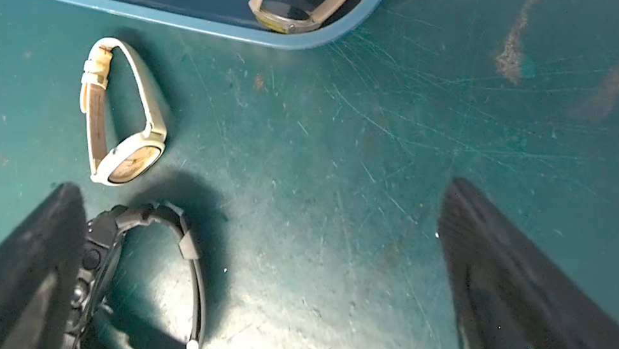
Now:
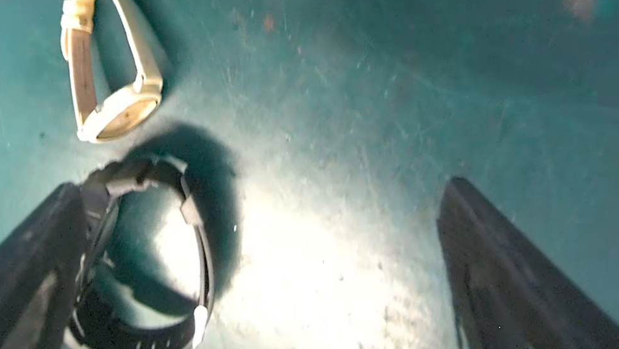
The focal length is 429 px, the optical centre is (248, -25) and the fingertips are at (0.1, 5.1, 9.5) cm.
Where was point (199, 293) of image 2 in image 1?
[191, 330]
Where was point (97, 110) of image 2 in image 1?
[110, 154]
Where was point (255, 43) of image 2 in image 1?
[246, 100]
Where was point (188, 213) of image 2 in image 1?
[185, 248]
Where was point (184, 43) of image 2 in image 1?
[186, 100]
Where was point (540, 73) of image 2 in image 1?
[480, 125]
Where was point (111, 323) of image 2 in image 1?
out of view
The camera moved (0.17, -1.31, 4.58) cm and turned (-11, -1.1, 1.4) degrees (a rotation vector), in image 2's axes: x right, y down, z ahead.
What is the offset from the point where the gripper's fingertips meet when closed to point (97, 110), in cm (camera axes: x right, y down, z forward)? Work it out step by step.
Match in image 1: (110, 154)
Lens distortion: small, but non-square pixels can throw off triangulation
Estimated depth ≈ 19.4 cm
Right of the camera ≈ -6.8 cm
Down from the camera ≈ 5.7 cm
Offset = (right, down, depth) - fingertips = (-6.8, 5.7, 19.4) - (0.1, 5.1, 9.5) = (-6.9, 0.6, 9.9) cm
If I closed now, would that point be between the fingertips? no
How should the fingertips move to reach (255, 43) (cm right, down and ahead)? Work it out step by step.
Match in image 1: (246, 100)
Lens distortion: small, but non-square pixels can throw off triangulation
Estimated depth ≈ 21.6 cm
Right of the camera ≈ 0.3 cm
Down from the camera ≈ 3.1 cm
Offset = (right, down, depth) - fingertips = (0.3, 3.1, 21.6) - (0.1, 5.1, 9.5) = (0.2, -2.0, 12.1) cm
If I closed now, would that point be between the fingertips? no
